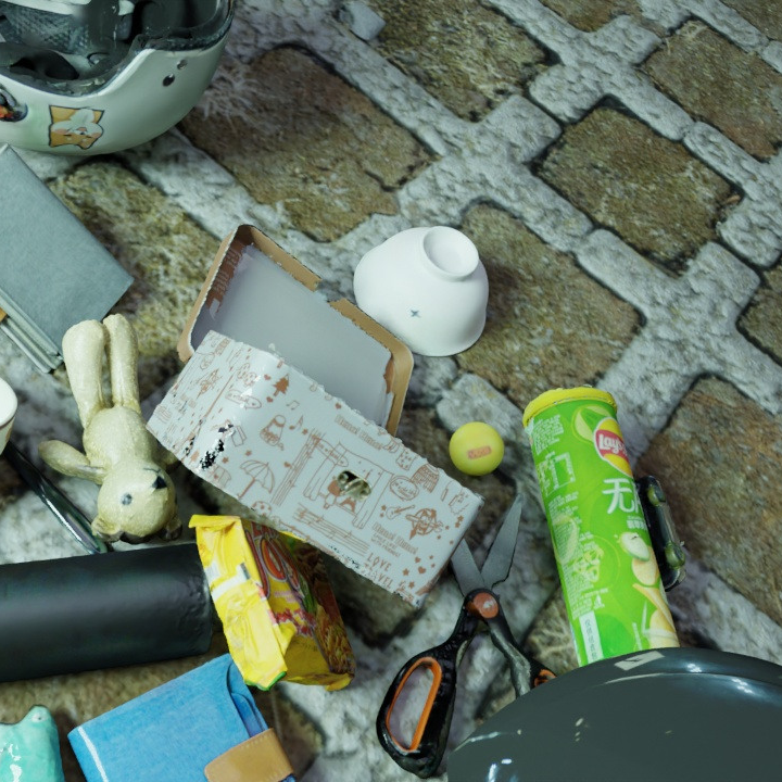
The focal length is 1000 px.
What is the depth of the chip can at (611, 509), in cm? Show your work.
Edges: (566, 388), (629, 653)
Physical size across the line of sight ~ 19.5 cm
Apparent size = sqrt((629 - 566)**2 + (653 - 388)**2) = 272 px
Depth = focal length * physical size / apparent size = 1000 * 19.5 / 272 = 71.7 cm
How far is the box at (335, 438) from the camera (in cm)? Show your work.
Edges: (187, 322), (477, 513)
Physical size across the line of sight ~ 22.8 cm
Apparent size = sqrt((477 - 187)**2 + (513 - 322)**2) = 347 px
Depth = focal length * physical size / apparent size = 1000 * 22.8 / 347 = 65.7 cm
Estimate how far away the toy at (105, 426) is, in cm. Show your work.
Edges: (67, 329), (139, 543)
Physical size across the line of sight ~ 14.7 cm
Apparent size = sqrt((139 - 67)**2 + (543 - 329)**2) = 226 px
Depth = focal length * physical size / apparent size = 1000 * 14.7 / 226 = 65.0 cm
